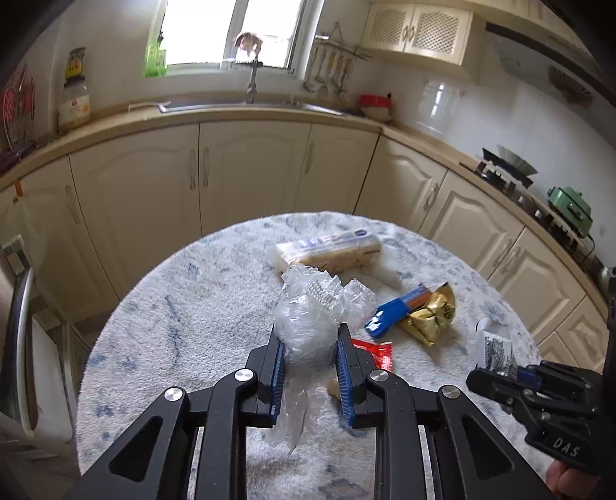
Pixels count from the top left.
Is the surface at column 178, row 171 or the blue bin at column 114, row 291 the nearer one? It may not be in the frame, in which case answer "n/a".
n/a

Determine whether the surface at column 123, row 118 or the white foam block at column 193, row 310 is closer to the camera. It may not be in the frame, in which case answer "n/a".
n/a

